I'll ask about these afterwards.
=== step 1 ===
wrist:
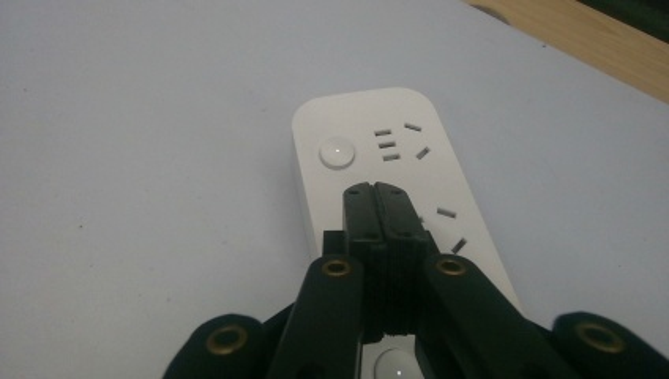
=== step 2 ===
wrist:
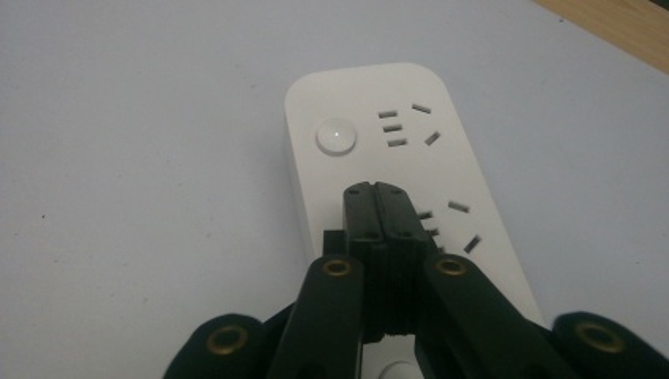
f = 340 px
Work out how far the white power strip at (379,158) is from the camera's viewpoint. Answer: About 124 mm.
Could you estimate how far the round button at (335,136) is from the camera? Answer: About 123 mm.
